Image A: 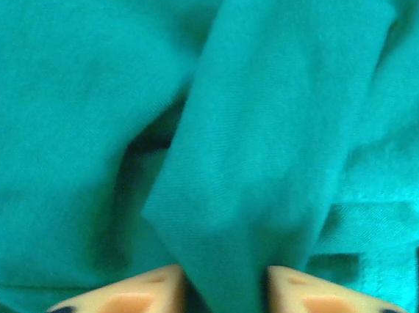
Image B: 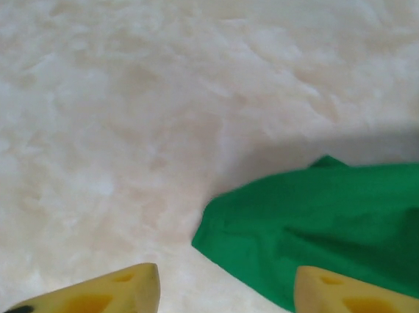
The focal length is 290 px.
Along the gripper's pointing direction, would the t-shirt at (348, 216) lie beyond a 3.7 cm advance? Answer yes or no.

Yes

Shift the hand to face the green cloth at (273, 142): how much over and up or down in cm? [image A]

1.3 cm right, then 4.4 cm up

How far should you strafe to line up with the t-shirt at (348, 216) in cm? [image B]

7.7 cm right

